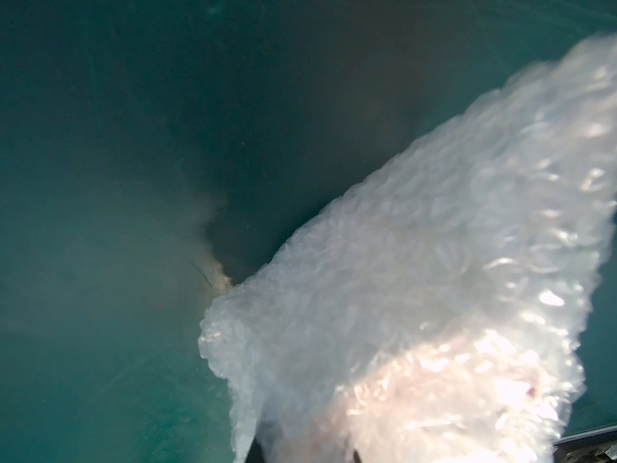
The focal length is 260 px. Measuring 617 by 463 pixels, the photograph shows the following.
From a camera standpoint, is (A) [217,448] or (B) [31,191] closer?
(B) [31,191]

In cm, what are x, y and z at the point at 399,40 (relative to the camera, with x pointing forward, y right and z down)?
(10.5, 3.6, -7.1)

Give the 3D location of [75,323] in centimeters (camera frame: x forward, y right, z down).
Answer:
(13.1, -12.2, 4.5)

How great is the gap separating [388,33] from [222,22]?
63 mm

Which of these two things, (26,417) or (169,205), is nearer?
(169,205)

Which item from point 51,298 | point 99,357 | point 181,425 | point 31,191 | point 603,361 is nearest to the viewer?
point 31,191

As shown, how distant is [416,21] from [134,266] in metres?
0.158

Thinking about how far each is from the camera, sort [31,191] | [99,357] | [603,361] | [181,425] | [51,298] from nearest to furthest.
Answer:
[31,191] < [51,298] < [99,357] < [181,425] < [603,361]

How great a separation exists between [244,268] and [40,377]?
0.438 ft

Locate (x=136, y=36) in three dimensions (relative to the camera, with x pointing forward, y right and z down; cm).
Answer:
(8.9, -6.0, -6.3)

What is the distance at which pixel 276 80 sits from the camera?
0.337ft

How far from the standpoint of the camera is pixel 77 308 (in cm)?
12.7

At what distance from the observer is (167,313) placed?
0.139 metres

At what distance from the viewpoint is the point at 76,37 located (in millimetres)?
86

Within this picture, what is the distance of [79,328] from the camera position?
132 millimetres

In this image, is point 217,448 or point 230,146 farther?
point 217,448

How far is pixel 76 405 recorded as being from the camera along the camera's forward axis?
15.6 cm

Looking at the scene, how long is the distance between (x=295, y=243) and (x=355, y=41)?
0.272 ft

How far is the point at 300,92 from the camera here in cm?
10.6

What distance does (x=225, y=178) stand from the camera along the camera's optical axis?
4.50 inches

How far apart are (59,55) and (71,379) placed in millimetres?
159

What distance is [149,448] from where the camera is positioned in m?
0.189
